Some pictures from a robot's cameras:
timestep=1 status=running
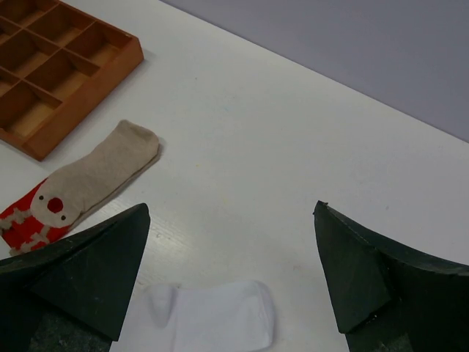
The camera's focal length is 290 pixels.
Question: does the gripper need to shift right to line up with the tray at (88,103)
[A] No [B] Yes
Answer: A

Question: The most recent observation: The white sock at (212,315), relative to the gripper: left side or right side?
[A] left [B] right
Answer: A

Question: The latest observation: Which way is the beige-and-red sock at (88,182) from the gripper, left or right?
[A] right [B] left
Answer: B

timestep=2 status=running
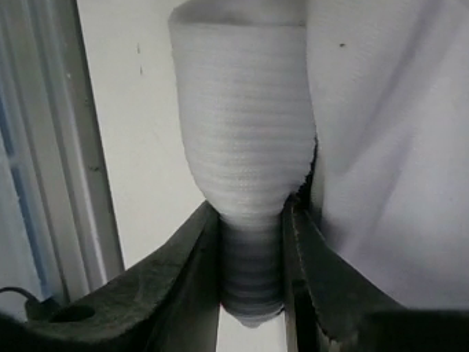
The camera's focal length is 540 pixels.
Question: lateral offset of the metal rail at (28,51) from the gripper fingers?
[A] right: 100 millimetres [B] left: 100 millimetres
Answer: B

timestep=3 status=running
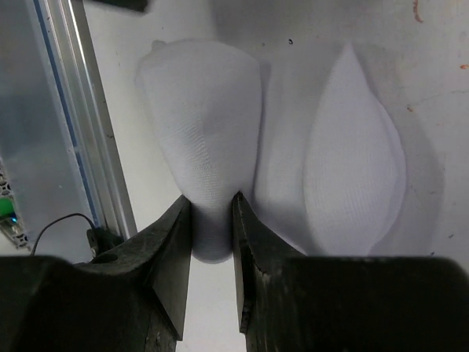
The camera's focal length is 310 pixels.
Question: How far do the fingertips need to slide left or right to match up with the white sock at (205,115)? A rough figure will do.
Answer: Left: 2 millimetres

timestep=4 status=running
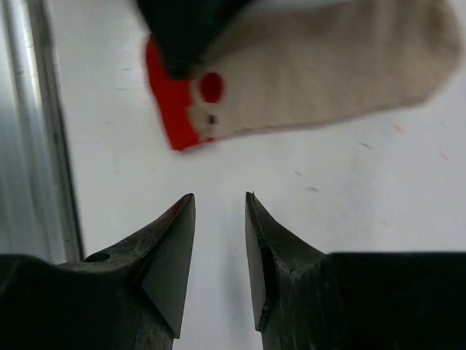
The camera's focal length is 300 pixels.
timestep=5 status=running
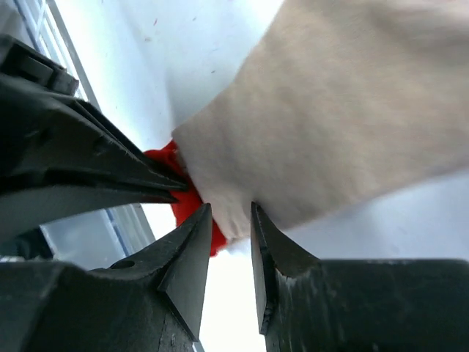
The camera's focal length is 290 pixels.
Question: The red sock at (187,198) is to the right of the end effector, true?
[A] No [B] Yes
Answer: A

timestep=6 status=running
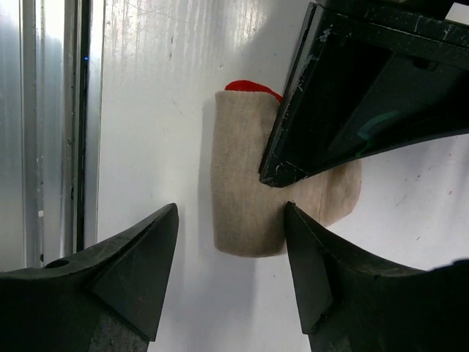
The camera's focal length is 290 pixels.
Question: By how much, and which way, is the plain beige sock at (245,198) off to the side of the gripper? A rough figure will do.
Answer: Right: 8 millimetres

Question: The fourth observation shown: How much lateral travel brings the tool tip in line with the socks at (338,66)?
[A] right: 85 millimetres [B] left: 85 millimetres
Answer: A

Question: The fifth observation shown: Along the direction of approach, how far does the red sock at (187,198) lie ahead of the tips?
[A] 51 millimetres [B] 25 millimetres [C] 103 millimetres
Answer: B

